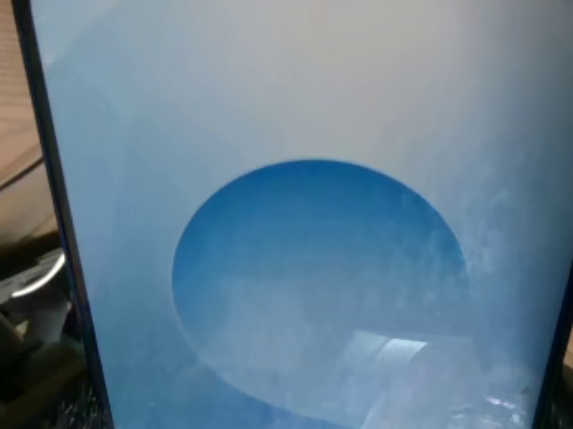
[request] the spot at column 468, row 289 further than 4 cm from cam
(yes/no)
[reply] yes
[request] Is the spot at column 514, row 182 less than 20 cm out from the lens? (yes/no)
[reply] yes
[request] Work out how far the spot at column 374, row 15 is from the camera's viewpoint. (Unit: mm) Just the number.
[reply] 60
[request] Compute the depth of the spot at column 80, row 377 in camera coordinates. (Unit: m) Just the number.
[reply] 0.087
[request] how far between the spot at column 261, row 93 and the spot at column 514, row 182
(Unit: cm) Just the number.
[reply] 3.4
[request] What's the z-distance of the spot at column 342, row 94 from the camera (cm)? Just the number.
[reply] 6.4
